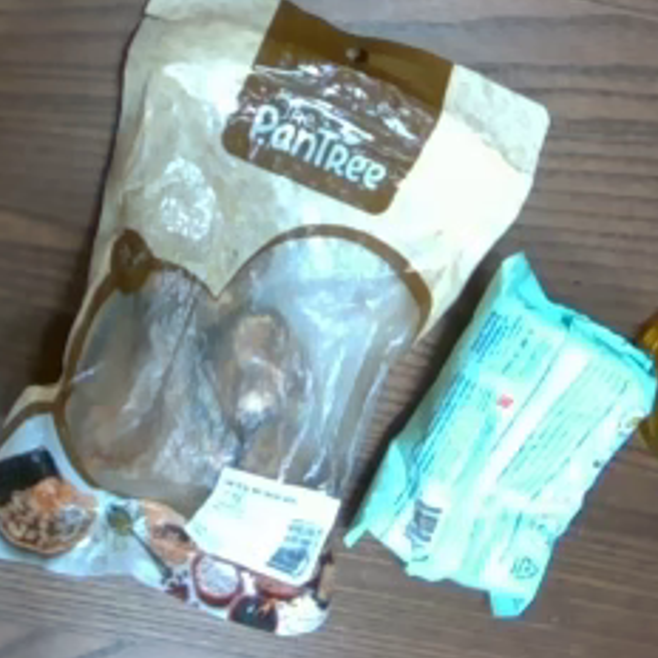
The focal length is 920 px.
Q1. Would you mind estimating how wide the teal packet is?
A1. 0.071 metres.

Q2. What's the distance between the brown snack bag at (324, 157) and the teal packet at (531, 412)?
A2. 0.121 metres.

Q3. Compute the real length of the teal packet.
A3. 0.116 metres.

